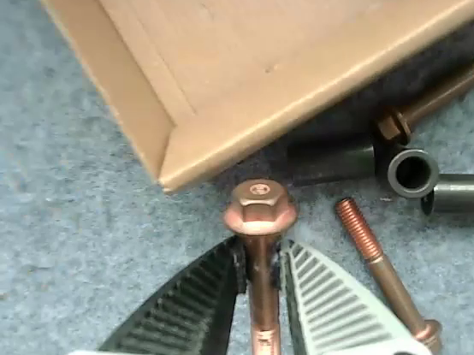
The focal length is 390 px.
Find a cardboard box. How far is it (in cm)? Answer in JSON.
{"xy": [206, 71], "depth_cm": 16.8}
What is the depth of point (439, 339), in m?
0.162
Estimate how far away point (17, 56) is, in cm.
17.9
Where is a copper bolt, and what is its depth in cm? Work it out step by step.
Location: (426, 330)
Opposite edges: (337, 203), (439, 350)
Size in pixels = sqrt((439 - 337)^2 + (350 - 203)^2) = 179 px
Physical size ≈ 7.4 cm
Distance from the camera = focal length * physical size / size in pixels = 390 * 7.4 / 179 = 16.1 cm
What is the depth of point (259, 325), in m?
0.138
